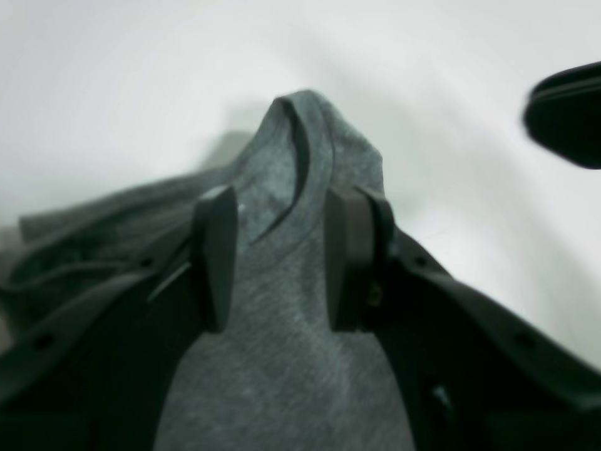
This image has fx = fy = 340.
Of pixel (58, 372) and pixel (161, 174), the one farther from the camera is pixel (161, 174).
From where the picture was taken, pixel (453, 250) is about twenty-four centimetres away.
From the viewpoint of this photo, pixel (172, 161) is twenty-two centimetres away.
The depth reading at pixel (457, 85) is thirty centimetres.
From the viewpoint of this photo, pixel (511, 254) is twenty-five centimetres away.
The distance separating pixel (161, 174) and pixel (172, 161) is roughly one centimetre.
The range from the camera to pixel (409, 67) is twenty-nine centimetres.
